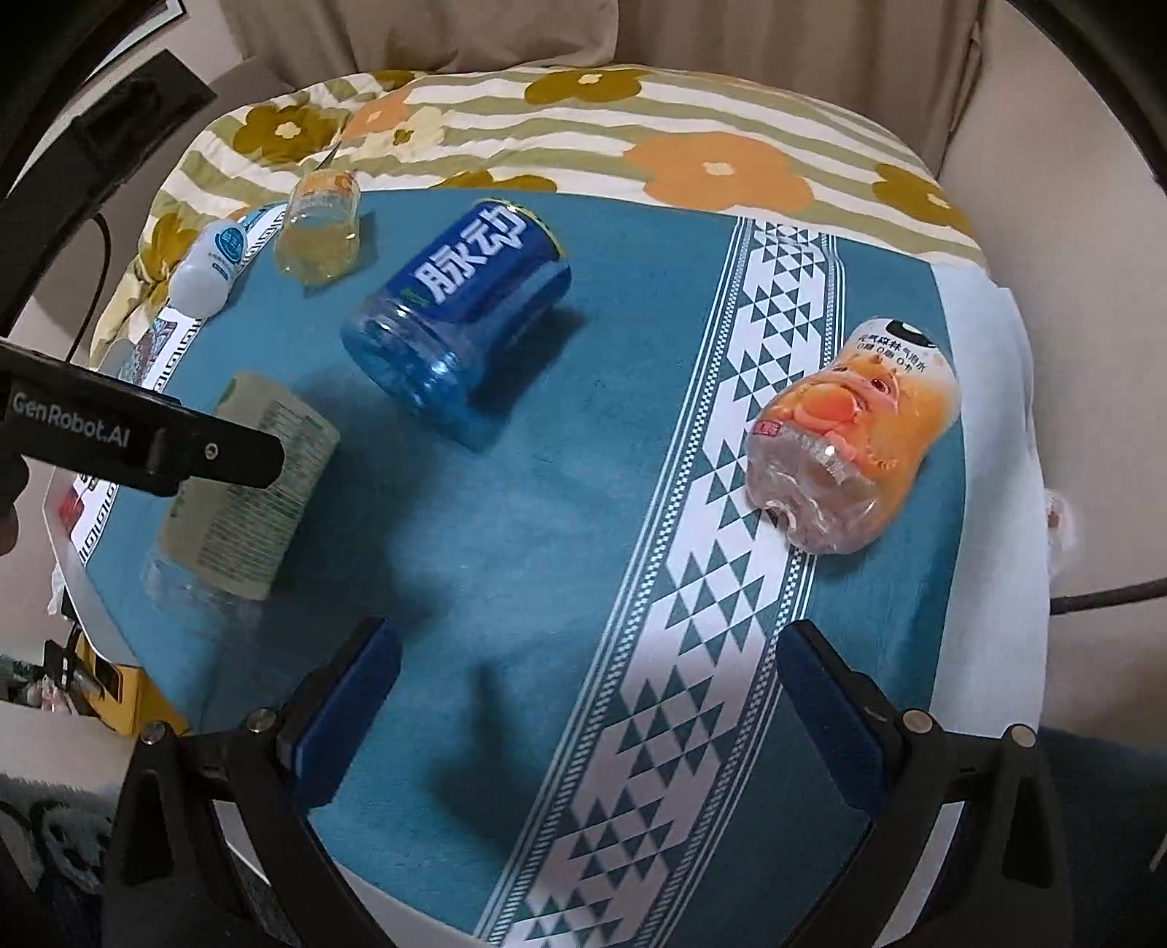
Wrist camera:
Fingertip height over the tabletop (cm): 3.1
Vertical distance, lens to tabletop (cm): 16.5
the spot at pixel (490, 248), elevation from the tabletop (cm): 5.8
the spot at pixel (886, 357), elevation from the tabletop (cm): 5.4
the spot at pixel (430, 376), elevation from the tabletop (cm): 4.4
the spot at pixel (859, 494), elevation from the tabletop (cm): 4.9
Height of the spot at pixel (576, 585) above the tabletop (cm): 0.0
